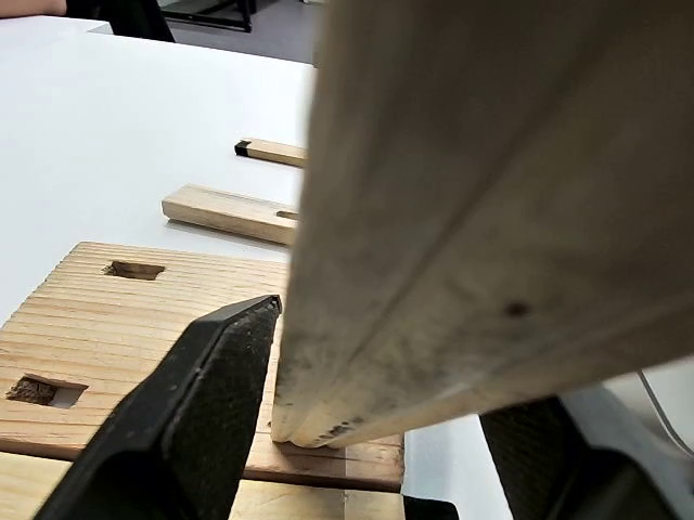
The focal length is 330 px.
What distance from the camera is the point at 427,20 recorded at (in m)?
0.031

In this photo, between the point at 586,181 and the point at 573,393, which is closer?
the point at 586,181

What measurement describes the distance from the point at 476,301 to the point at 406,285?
0.036 feet

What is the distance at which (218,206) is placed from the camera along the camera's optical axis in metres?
0.269

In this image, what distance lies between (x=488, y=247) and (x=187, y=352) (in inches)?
2.24

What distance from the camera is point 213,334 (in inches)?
2.66

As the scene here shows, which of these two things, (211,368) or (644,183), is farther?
(211,368)

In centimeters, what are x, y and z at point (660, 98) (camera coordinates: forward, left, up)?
(3.0, -2.8, 1.7)

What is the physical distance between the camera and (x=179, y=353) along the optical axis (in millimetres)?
63

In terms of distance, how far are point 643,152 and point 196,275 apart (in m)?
0.206

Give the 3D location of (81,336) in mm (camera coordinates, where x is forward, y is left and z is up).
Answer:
(155, 130, -26)

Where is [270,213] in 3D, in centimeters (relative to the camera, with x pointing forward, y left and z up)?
(27.0, 7.1, 5.5)

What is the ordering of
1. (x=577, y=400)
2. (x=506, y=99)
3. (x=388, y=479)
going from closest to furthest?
(x=506, y=99) → (x=577, y=400) → (x=388, y=479)

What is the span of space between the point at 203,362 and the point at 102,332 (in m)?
0.135

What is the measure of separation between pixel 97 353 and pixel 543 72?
18.8 cm

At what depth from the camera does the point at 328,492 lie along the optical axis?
0.387 feet

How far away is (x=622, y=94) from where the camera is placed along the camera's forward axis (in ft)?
0.099

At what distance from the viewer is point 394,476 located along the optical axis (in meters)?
0.123

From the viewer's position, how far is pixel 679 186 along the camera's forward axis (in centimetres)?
3.4

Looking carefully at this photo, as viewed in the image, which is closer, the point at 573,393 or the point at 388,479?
the point at 573,393

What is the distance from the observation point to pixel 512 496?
7.1 centimetres

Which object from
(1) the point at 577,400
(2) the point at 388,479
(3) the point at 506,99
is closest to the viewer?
(3) the point at 506,99
